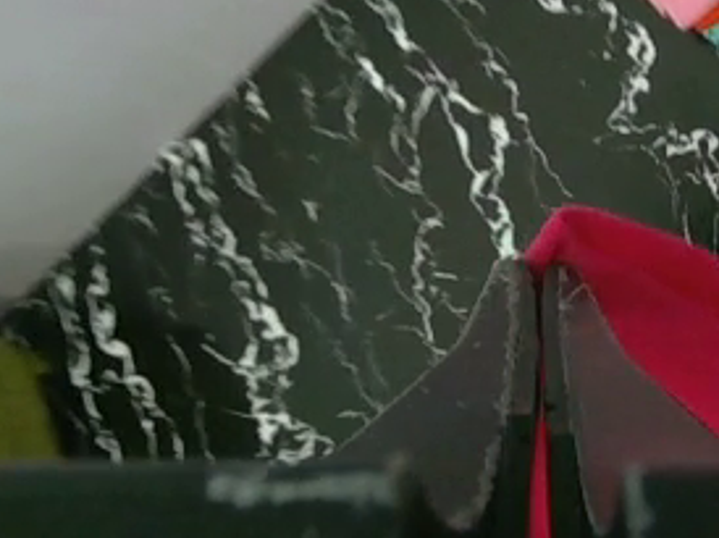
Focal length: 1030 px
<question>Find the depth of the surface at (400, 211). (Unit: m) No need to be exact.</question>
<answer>0.69 m</answer>
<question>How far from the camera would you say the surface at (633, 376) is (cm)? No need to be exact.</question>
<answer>10 cm</answer>
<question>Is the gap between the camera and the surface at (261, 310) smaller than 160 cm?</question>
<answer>yes</answer>
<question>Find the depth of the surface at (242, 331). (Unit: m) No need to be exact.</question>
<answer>0.77 m</answer>
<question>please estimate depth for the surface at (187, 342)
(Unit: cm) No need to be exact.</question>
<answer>80 cm</answer>
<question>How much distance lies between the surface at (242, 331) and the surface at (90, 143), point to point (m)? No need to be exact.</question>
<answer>0.18 m</answer>
